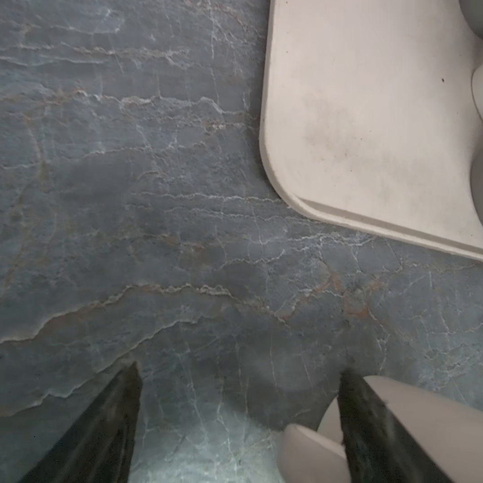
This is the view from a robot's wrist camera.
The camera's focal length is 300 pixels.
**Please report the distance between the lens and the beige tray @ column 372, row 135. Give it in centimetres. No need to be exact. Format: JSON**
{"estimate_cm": 19}

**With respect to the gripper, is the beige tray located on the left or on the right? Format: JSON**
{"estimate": "right"}

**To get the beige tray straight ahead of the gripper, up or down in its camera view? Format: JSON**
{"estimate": "up"}

